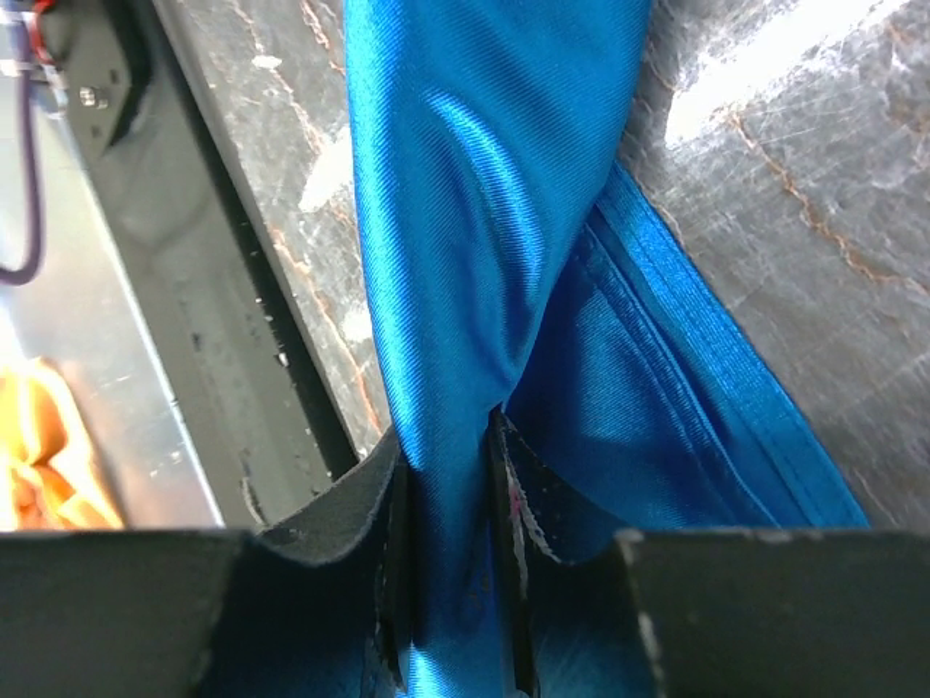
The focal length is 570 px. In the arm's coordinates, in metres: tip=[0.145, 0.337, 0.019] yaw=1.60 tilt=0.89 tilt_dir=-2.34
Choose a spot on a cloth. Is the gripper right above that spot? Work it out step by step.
Cloth: pixel (534, 291)
Spot straight below the gripper: (479, 418)
Offset right in the picture ≈ 0.029 m
Offset up in the picture ≈ 0.040 m
Picture right, in the arm's axes = (cos(yaw), sin(yaw)) = (cos(1.60), sin(1.60)) = (-0.029, 1.000)
Picture up, in the arm's axes = (-sin(yaw), cos(yaw)) = (-1.000, -0.029)
Move = offset right · picture right + offset up · picture up = 0.029 · (-0.029, 1.000) + 0.040 · (-1.000, -0.029) = (-0.041, 0.028) m
New position = tip + move = (0.145, 0.337) + (-0.041, 0.028) = (0.104, 0.365) m
Length of the move = √((-0.041)² + 0.028²) = 0.050 m
Lined up (within 0.02 m)? 0.050 ≥ 0.02, so no
